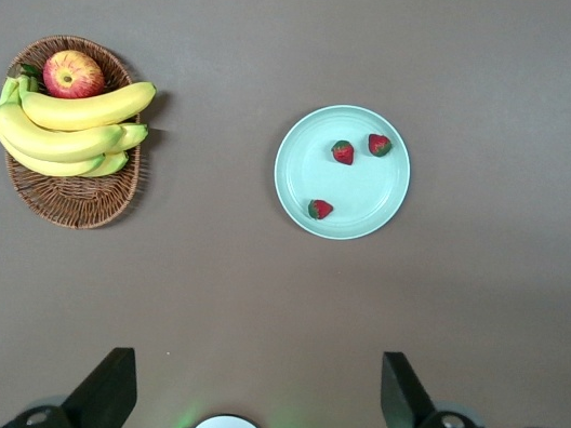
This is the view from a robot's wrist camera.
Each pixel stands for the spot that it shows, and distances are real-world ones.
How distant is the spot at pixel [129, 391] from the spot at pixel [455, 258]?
60.8 cm

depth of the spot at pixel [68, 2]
61.1 cm

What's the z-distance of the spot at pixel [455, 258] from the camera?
66.0 cm

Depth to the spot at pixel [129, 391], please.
14.5 cm

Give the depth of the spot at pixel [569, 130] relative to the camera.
61.6 cm

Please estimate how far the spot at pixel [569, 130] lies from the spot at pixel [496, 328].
32.6 cm

